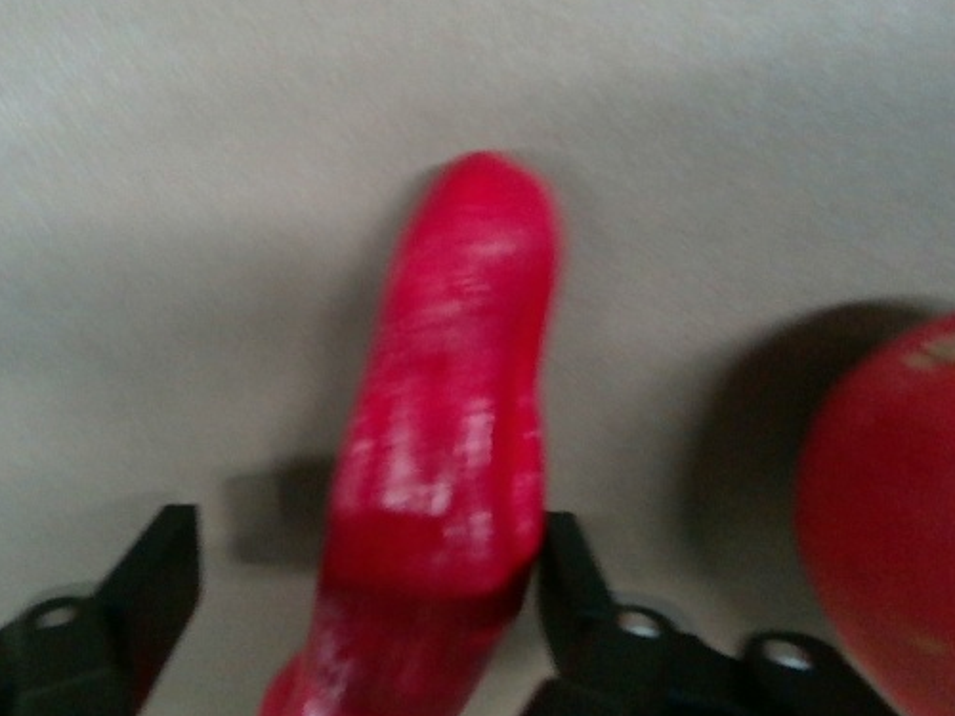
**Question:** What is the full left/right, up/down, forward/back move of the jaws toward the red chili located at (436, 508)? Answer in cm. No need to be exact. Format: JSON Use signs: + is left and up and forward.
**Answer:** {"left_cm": -1, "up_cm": 3, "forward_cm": -4}

